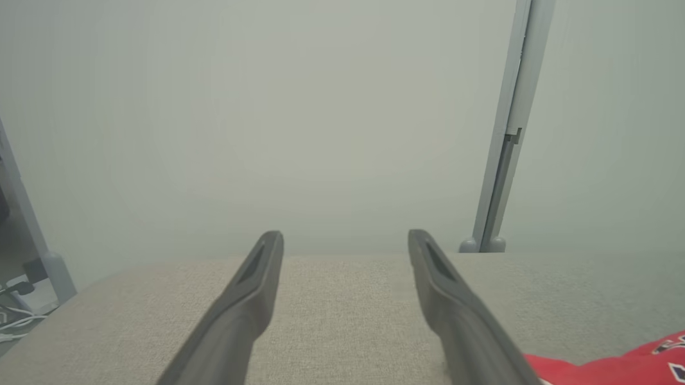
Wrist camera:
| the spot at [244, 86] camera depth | 59.2 cm |
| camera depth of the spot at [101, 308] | 33.3 cm |
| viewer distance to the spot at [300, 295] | 33.9 cm |
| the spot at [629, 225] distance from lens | 74.8 cm |
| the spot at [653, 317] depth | 29.2 cm |
